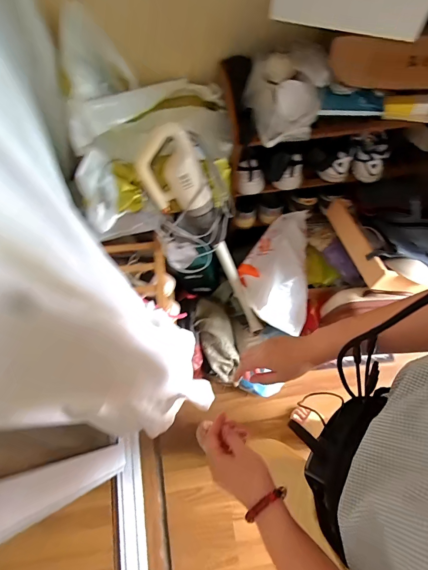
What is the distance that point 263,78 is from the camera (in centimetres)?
73.4

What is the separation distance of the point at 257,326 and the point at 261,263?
33.7cm

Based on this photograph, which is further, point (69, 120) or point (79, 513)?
point (79, 513)

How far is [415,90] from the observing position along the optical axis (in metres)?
0.755

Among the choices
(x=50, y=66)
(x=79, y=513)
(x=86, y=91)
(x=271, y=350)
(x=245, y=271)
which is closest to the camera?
(x=271, y=350)

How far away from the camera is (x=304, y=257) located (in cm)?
111.9

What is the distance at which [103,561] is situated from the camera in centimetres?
115.7

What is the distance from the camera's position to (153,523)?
1214 millimetres

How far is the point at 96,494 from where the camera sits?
121.3cm

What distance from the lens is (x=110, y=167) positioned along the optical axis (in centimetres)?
78.1

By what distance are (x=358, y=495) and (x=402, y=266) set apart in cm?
70.0

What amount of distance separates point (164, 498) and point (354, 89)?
1.469 meters

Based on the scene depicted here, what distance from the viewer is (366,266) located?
903 mm

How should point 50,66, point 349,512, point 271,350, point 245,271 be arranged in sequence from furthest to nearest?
point 245,271 > point 50,66 > point 271,350 > point 349,512

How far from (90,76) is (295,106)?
0.498 metres

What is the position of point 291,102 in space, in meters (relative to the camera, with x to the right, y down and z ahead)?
(0.171, -0.403, 0.696)

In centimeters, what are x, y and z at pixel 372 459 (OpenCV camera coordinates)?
(17.2, 18.9, 34.2)

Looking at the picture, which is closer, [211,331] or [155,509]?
[211,331]

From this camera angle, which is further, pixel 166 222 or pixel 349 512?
pixel 166 222

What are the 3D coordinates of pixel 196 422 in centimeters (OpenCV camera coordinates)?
(-7.4, 58.0, 133.2)

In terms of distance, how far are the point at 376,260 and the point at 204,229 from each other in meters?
0.478

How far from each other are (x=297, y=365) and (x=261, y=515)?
197mm

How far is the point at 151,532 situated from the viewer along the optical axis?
1.207m
